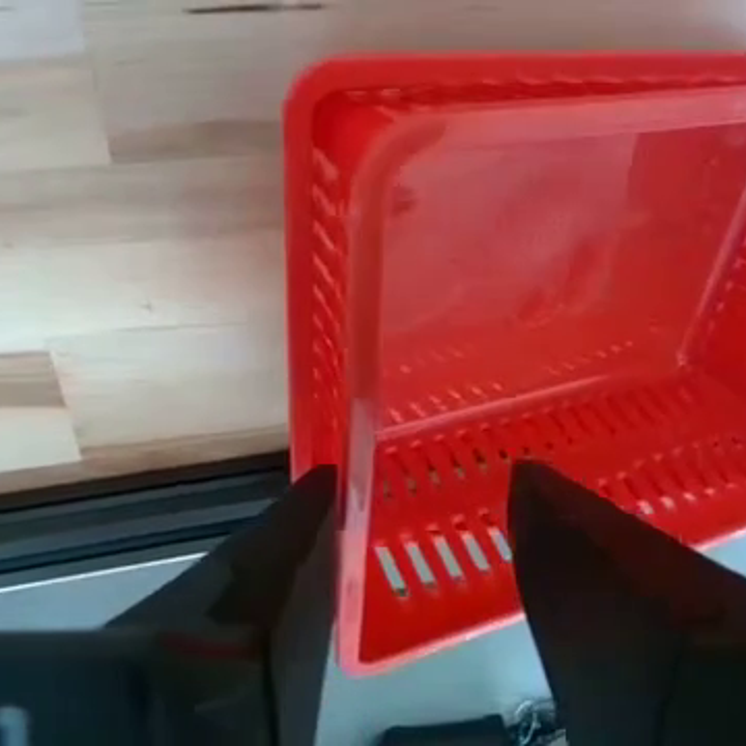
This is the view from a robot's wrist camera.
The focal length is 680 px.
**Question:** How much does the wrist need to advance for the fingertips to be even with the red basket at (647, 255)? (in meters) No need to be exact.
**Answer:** Approximately 0.10 meters.

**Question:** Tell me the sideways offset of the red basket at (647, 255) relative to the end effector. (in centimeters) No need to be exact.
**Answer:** 8 centimeters to the right, approximately.

